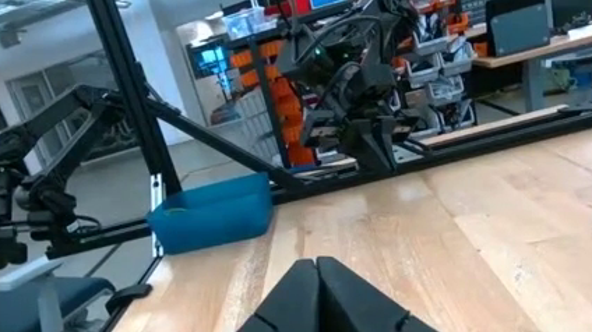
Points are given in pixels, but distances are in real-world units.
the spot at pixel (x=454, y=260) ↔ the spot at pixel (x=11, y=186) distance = 72.9 cm
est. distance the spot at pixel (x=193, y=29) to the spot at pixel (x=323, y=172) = 465.3 cm
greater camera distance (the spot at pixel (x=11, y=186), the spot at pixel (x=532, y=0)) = the spot at pixel (x=532, y=0)
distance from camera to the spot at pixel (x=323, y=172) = 83.9 cm
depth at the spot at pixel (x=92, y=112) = 80.9 cm
